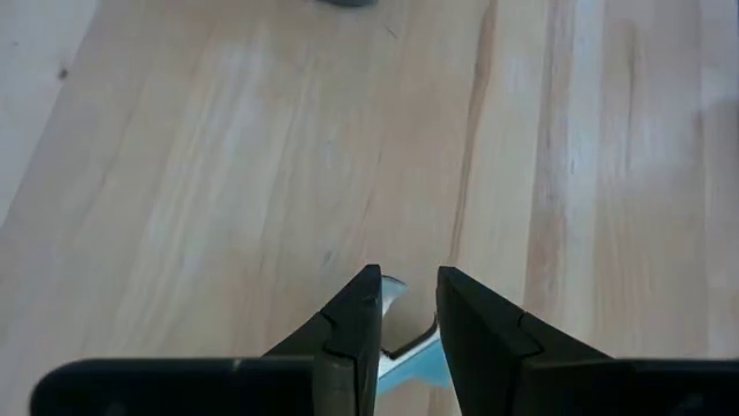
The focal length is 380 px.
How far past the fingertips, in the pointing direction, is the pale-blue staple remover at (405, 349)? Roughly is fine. 3 cm
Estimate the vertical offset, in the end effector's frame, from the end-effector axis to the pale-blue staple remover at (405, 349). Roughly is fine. down: 5 cm
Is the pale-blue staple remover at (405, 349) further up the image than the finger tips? no
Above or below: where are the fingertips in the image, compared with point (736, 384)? above
